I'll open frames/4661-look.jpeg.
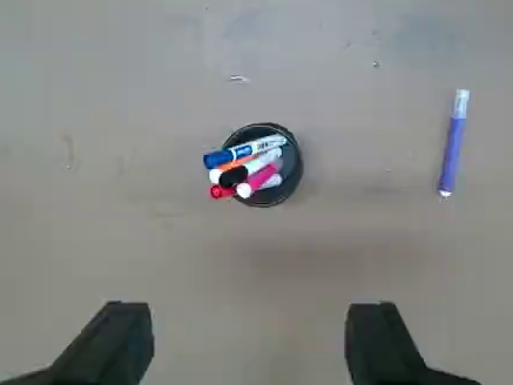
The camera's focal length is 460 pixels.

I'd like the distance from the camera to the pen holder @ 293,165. About 557 mm.
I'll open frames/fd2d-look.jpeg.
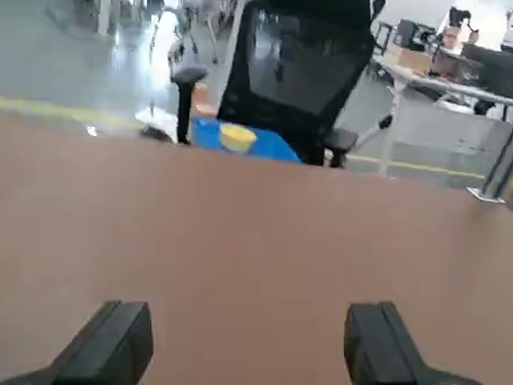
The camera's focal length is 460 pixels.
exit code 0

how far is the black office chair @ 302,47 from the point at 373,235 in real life About 1009 mm.
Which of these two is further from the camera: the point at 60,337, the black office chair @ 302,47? The black office chair @ 302,47.
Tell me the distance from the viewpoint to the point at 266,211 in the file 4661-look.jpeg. About 599 mm.
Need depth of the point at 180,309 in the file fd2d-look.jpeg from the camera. About 480 mm.
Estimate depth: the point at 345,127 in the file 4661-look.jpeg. About 565 mm.
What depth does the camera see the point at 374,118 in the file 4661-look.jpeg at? About 559 mm.
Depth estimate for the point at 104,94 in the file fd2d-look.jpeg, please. About 3072 mm.
